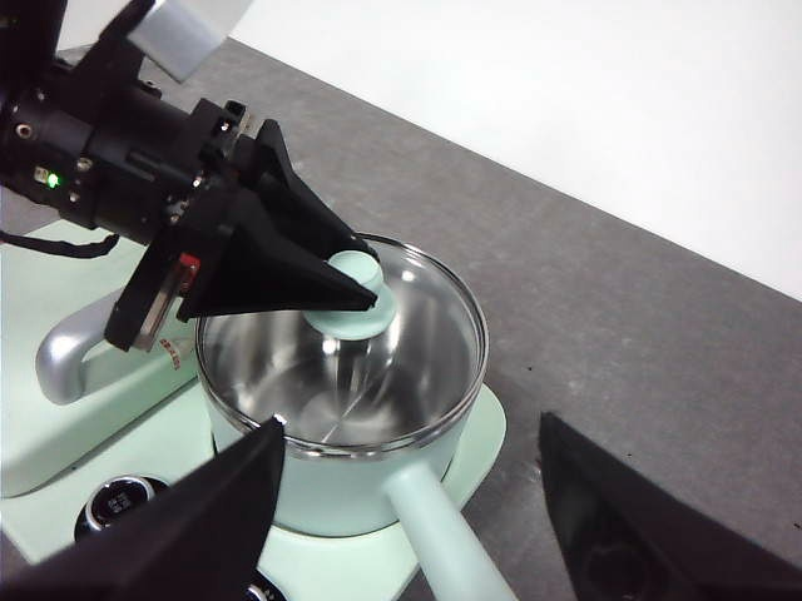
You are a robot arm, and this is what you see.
Q: What is the forward (approach-axis) distance from the jaw tips to the pot at (340, 495)?
A: 4.8 in more.
Q: Relative to where the hand is now, is the lid at (432, 319) left or right?
A: I'm going with right.
Q: Where is the pot at (340, 495) vertically relative to where my hand is pointing, in the wrist camera image?
A: Shift 4.7 in down to line up.
Q: would 20 in of forward travel leave the gripper short of the lid at (432, 319)
Reply YES or NO.
A: NO.
Q: Does the pot at (340, 495) lie on the left-hand or right-hand side of the gripper?
A: I'm going with left.
